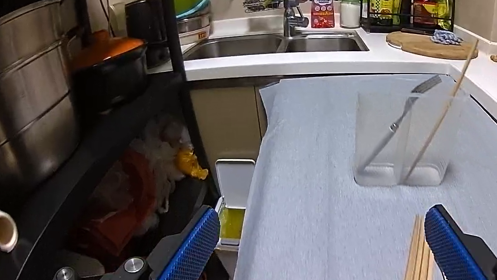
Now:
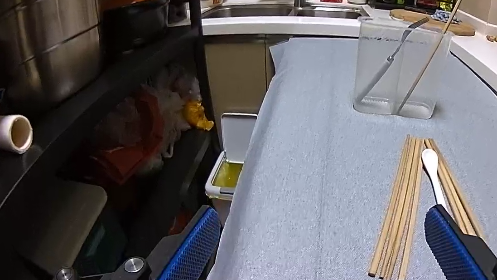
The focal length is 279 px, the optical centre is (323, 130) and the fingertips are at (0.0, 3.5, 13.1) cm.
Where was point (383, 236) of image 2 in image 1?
out of view
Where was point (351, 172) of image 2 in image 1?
[356, 275]
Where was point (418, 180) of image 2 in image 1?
[429, 276]
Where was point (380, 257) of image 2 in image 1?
out of view
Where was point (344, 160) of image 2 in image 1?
[347, 260]
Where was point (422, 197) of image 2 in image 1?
out of view
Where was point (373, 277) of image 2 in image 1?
out of view
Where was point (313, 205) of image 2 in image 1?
out of view
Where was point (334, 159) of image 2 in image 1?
[336, 260]
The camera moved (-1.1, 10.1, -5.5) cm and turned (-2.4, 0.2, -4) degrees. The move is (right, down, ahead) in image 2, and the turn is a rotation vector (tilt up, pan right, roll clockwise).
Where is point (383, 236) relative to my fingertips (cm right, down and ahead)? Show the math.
Match in image 1: out of view, so can't triangulate
Estimated depth ≈ 26.1 cm
Right of the camera ≈ 6.1 cm
Down from the camera ≈ 10.6 cm
From the fingertips = (right, down, depth) − fingertips = (6.1, 10.6, 26.1) − (0.0, 3.5, 13.1) = (6.1, 7.1, 13.0) cm
Between the fingers? no
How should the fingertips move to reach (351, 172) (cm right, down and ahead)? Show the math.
Match in image 1: (356, 275)
Lens distortion: too large to triangulate
Estimated depth ≈ 34.4 cm
Right of the camera = (x − centre x) × depth / focal length = (351 − 323) × 34.4 / 279 = 3.5 cm
Down from the camera = (y − centre y) × depth / focal length = (172 − 130) × 34.4 / 279 = 5.2 cm
From the fingertips = (right, down, depth) − fingertips = (3.5, 5.2, 34.4) − (0.0, 3.5, 13.1) = (3.5, 1.7, 21.3) cm
Between the fingers? no
